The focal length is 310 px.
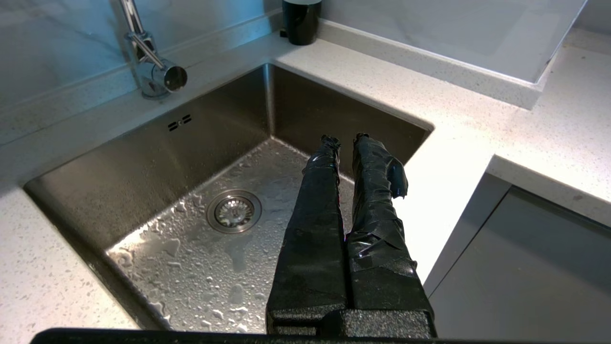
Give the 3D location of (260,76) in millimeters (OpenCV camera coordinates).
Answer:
(-101, -222, 693)

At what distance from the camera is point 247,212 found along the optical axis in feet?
2.157

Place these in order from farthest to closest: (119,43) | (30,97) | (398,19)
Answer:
(398,19) → (119,43) → (30,97)

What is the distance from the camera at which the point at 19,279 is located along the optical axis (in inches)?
13.12

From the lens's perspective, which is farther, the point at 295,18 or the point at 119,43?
the point at 295,18

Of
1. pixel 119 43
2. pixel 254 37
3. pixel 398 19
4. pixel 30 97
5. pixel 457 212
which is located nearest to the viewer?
pixel 457 212

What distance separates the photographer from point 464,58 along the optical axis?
2.009 ft

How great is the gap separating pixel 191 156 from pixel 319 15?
17.59 inches

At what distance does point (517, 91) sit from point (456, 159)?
0.765 ft

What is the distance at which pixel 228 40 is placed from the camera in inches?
27.57

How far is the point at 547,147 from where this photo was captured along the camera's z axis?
1.654 ft

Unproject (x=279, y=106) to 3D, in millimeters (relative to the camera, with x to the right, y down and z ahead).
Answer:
(-65, -170, 753)

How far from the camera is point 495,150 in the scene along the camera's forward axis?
493mm

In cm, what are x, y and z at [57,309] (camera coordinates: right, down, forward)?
(-24.6, 13.1, 31.1)

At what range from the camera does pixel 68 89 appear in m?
0.503

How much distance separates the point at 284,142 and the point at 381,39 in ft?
1.076

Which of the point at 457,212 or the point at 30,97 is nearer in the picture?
the point at 457,212

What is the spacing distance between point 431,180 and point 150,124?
46.2cm

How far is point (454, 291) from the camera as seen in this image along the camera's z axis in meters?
0.777

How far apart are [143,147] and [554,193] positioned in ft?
2.184

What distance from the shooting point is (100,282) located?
1.094ft

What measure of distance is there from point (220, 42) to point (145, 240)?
0.442 meters

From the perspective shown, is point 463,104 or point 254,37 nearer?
point 463,104
